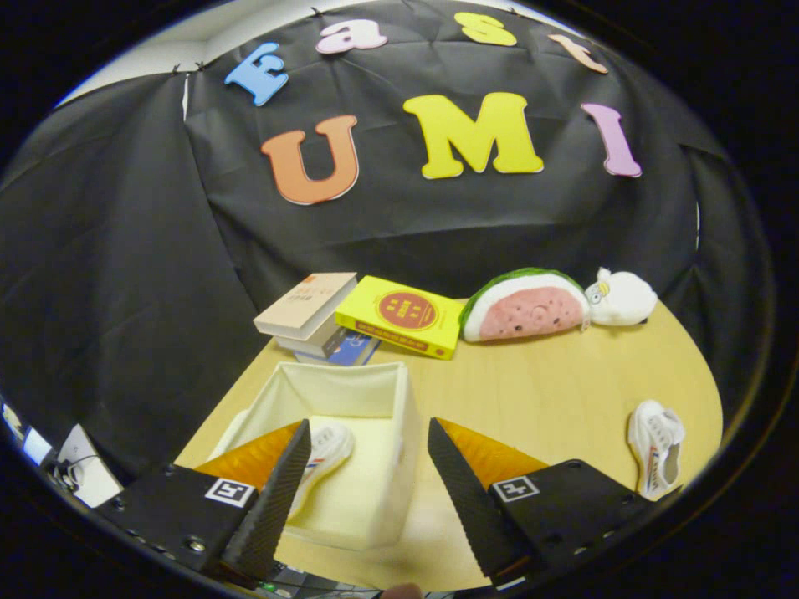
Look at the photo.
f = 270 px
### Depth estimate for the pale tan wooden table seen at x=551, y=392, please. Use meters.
Estimated at 0.371m.

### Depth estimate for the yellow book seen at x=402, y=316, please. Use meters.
Estimated at 0.567m.

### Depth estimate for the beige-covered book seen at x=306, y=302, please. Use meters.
Estimated at 0.650m.

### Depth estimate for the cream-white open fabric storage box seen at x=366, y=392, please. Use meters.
Estimated at 0.363m.

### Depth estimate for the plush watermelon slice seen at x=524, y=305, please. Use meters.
Estimated at 0.479m.

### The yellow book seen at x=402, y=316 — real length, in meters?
Around 0.265m long.

